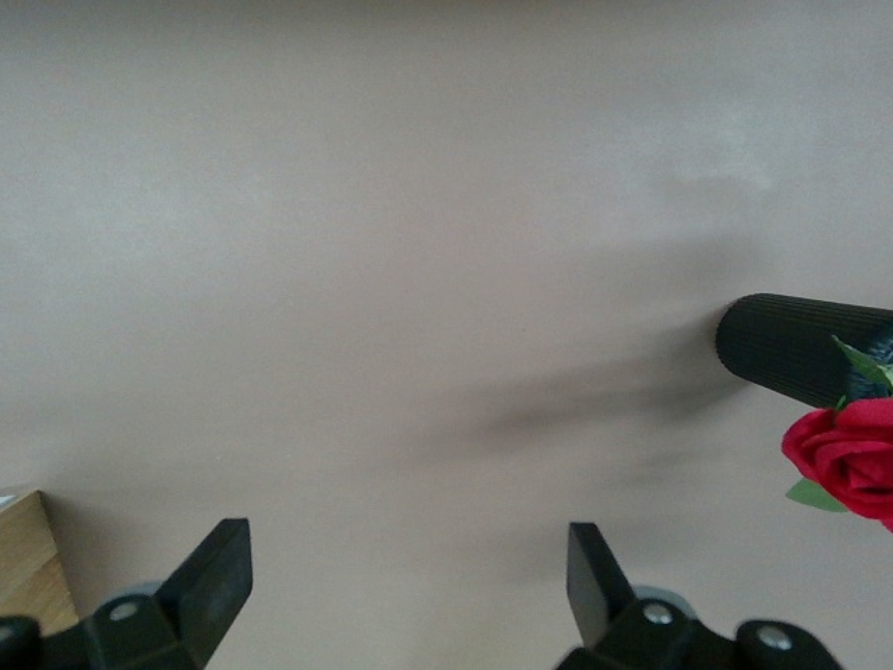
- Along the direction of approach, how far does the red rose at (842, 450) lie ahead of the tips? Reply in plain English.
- The gripper's remaining advance to be level with the red rose at (842, 450) is 8.4 cm.
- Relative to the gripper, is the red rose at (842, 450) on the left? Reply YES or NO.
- NO
